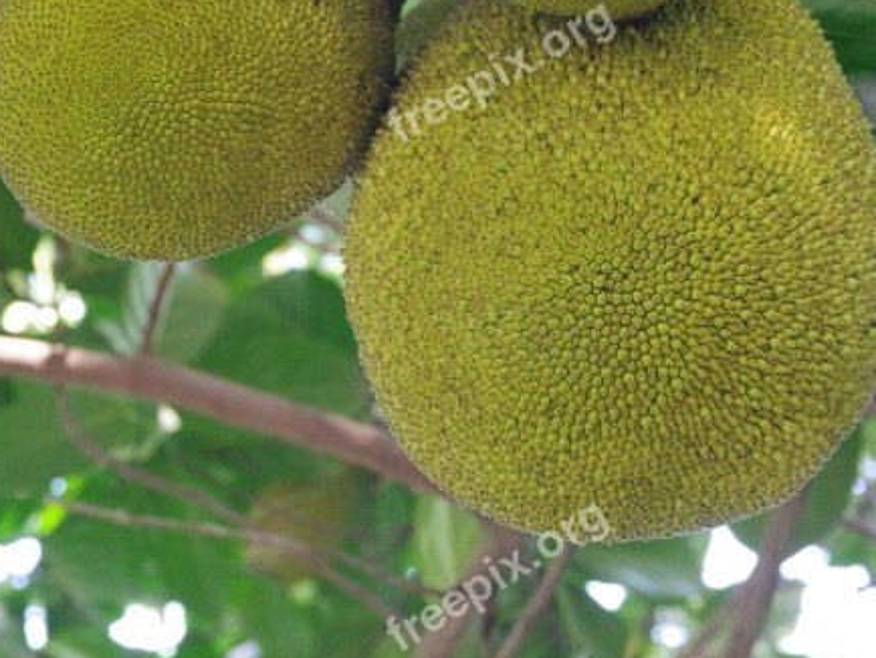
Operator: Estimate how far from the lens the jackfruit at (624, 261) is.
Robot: Its depth is about 0.932 m.
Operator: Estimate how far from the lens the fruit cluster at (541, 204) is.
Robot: Its depth is about 0.944 m.
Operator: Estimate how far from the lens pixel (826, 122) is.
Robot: Its depth is about 0.983 m.
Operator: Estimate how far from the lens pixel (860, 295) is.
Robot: Its depth is about 0.957 m.
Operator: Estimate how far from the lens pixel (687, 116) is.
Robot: Its depth is about 0.965 m.
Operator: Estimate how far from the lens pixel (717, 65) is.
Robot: Its depth is about 0.989 m.
